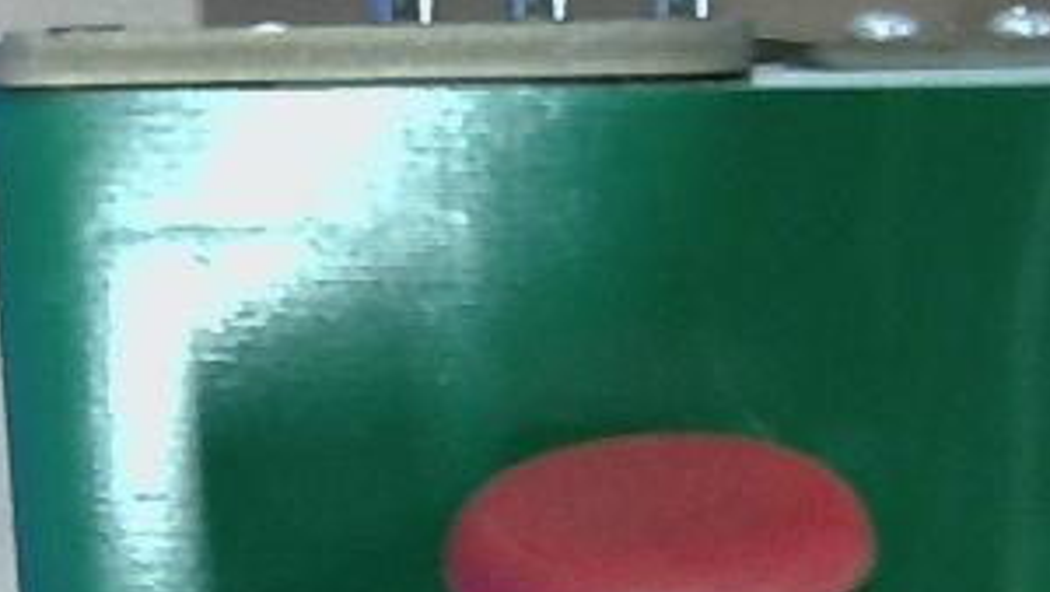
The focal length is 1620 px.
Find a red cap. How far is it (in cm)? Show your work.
Position in the image: (663, 544)
Edge pixels: (446, 570), (870, 526)
Apparent size = √((870 − 446)² + (570 − 526)²) = 426 px
Actual size ≈ 4.3 cm
Depth = focal length × actual size ÷ apparent size = 1620 × 4.3 ÷ 426 = 16.4 cm
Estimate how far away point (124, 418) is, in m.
0.168
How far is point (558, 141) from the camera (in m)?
0.163
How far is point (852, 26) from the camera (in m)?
0.231
